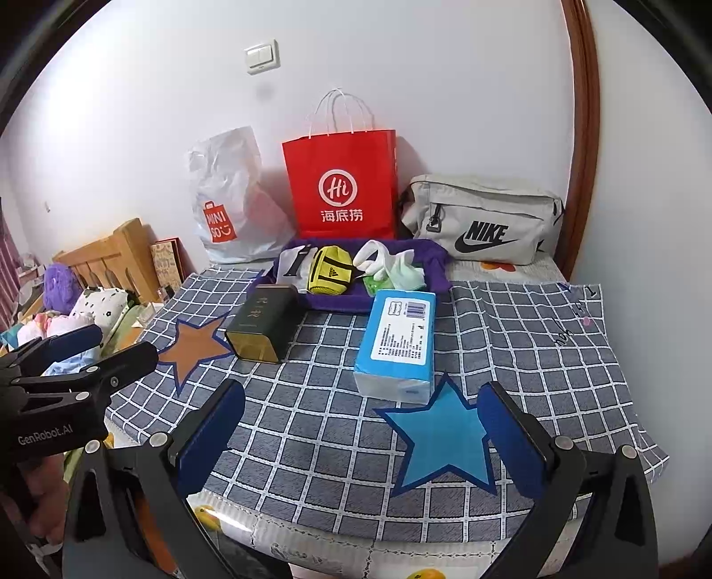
Operator: Pixel <502, 102> vs pixel <362, 428>, which is nearer the lens?
Robot: Pixel <362, 428>
Operator: Pixel <175, 411> vs pixel <393, 483>, which is nearer the lens?
Robot: Pixel <393, 483>
Operator: Pixel <452, 149> vs pixel <380, 395>, which is nearer the lens?
Robot: Pixel <380, 395>
